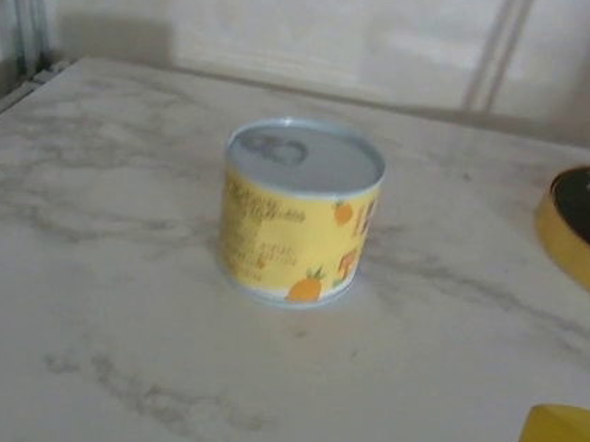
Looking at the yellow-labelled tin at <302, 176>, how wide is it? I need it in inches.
2.7 inches
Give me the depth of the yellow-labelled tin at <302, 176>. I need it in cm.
23.9 centimeters
